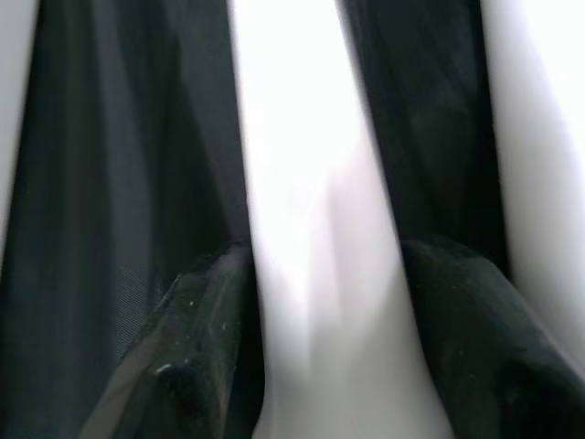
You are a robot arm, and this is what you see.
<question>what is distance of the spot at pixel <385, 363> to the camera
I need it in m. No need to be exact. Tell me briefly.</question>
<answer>The camera is 0.07 m from the spot at pixel <385, 363>.</answer>
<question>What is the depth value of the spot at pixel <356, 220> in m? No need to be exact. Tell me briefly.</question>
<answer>Roughly 0.08 m.</answer>
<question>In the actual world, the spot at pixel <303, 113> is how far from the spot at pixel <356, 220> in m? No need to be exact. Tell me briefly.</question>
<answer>0.03 m</answer>
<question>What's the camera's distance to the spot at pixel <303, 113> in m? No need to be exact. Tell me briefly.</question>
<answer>I'd say 0.09 m.</answer>
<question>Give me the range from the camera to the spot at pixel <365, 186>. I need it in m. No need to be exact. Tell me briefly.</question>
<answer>Around 0.08 m.</answer>
